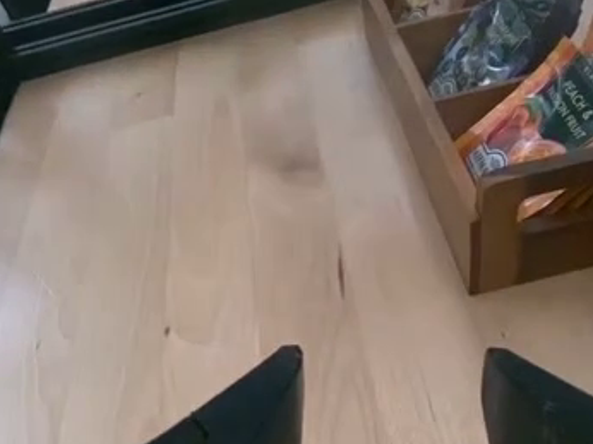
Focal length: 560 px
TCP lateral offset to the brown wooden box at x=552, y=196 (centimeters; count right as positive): +7
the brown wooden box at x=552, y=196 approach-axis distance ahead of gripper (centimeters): 12
